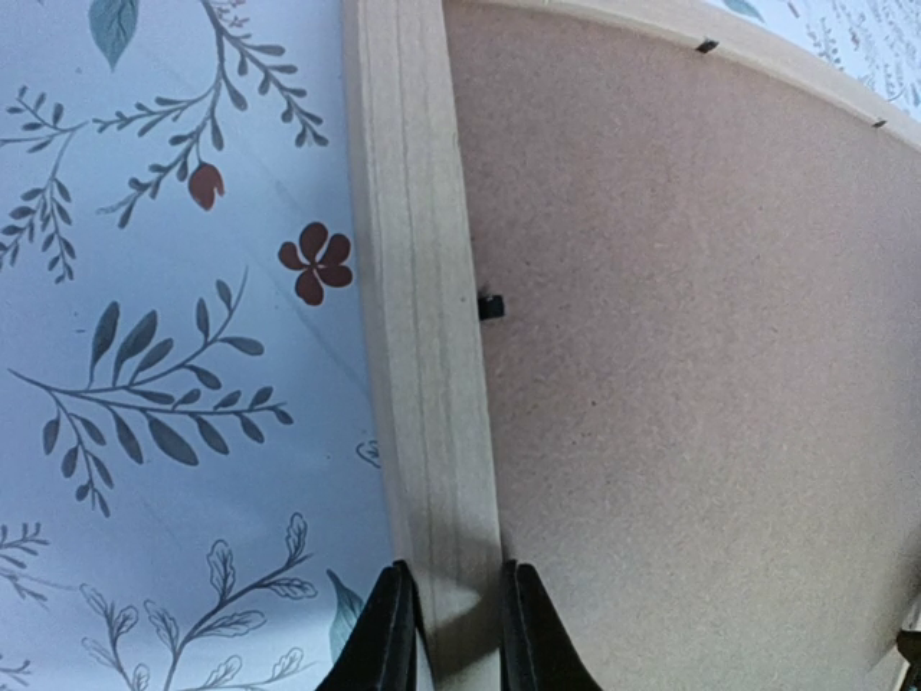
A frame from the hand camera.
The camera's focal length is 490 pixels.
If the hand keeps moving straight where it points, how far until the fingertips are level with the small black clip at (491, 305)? 1.4 in from the fingertips.
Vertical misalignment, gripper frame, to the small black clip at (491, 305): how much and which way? 1.9 in up relative to the gripper axis.
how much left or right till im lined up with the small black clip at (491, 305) About 0.3 in to the right.
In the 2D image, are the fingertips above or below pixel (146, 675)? In the 2D image, the fingertips are above pixel (146, 675).
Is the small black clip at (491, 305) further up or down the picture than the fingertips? The small black clip at (491, 305) is further up in the picture.
